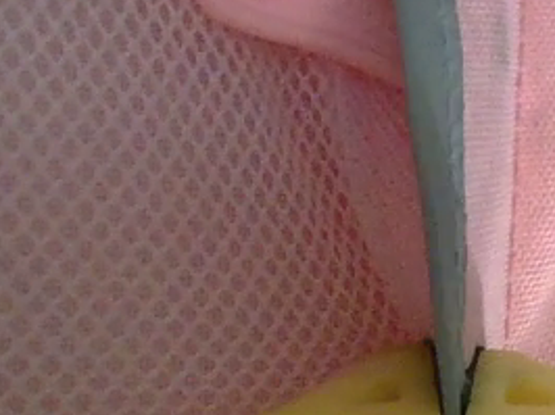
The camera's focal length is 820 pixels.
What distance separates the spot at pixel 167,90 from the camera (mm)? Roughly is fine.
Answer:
122 mm.
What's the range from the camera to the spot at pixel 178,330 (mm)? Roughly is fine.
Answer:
That's 119 mm.
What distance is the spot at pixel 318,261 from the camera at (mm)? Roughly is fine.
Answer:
Somewhere near 115 mm.
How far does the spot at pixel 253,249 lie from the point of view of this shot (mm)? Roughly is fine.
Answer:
That's 118 mm.
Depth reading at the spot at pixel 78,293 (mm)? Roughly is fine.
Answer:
Roughly 121 mm.
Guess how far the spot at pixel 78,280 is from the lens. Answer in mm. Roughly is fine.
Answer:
Estimated at 121 mm.
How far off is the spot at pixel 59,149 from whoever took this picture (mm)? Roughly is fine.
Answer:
122 mm or so.
